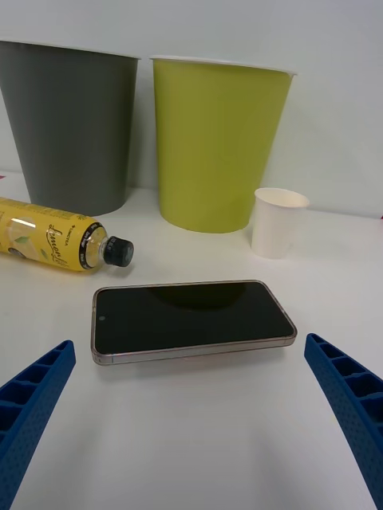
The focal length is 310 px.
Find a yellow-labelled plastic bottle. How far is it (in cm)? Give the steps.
Pixel: (56, 236)
Endpoints: (57, 268), (69, 212)
Apparent span = sqrt((69 - 57)**2 + (268 - 212)**2) = 57 px
Physical span ~ 6.3 cm
Distance = focal length * physical span / apparent span = 310 * 6.3 / 57 = 34.3 cm
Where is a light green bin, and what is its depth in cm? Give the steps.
Pixel: (217, 143)
Endpoints: (207, 232), (223, 63)
Apparent span = sqrt((223 - 207)**2 + (232 - 63)**2) = 170 px
Physical span ~ 22.7 cm
Distance = focal length * physical span / apparent span = 310 * 22.7 / 170 = 41.4 cm
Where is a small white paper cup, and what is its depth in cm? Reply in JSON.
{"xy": [278, 221], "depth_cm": 40.1}
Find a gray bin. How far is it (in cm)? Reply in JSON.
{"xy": [70, 127], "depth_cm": 41.9}
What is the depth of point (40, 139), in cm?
42.5
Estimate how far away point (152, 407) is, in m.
0.23
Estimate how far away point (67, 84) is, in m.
0.39
